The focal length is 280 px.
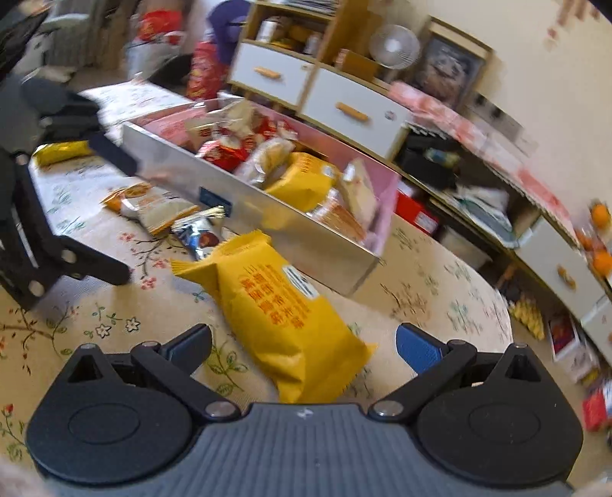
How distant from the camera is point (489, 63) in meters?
0.732

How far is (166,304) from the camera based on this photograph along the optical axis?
0.510 ft

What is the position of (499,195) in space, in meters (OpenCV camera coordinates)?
(0.687, -0.227, 0.810)

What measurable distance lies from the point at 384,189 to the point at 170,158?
0.256 metres

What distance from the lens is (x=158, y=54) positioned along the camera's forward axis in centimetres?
113.2

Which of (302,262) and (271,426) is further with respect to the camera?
(302,262)

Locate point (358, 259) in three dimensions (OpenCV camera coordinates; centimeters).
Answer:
(3.8, 0.0, 19.2)

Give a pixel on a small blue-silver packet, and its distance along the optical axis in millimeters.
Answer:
(199, 233), 180 millimeters

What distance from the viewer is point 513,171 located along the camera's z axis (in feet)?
2.349

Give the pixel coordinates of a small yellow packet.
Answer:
(61, 151)

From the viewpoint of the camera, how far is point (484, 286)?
1.037 feet

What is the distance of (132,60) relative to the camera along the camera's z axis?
3.746 ft

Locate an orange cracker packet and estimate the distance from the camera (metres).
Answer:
[152, 202], 0.187 metres

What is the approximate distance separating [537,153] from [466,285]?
3.383 feet

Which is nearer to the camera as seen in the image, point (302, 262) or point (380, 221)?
point (302, 262)

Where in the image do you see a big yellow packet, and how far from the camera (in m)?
(275, 306), 0.135 m

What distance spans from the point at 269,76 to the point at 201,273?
1.097 metres

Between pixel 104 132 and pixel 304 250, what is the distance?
174mm

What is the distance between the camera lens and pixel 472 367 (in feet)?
0.246

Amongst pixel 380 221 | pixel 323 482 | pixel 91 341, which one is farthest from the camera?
pixel 380 221

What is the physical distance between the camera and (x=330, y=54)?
33.57 inches
